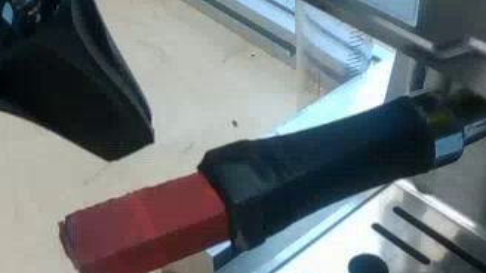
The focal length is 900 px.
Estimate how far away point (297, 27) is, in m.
0.54
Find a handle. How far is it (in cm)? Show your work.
Pixel: (274, 181)
Opposite edges: (226, 201), (425, 114)
Span in pixels = sqrt((425 - 226)**2 + (201 - 114)**2) = 217 px
True span ~ 7.1 cm
Depth = focal length * true span / span in pixels = 900 * 7.1 / 217 = 29.4 cm
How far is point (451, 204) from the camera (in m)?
0.45
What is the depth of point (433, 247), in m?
0.43
